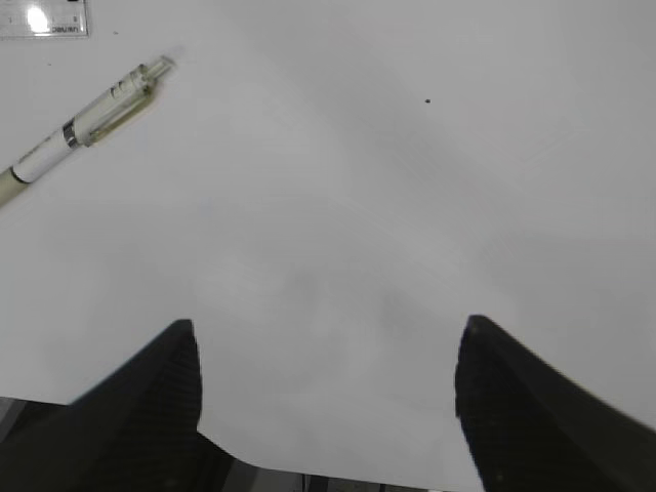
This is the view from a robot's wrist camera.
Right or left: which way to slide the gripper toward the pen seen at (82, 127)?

left

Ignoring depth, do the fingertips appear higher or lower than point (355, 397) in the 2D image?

higher

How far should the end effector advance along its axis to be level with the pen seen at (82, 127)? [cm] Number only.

14.5

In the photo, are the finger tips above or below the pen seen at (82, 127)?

below

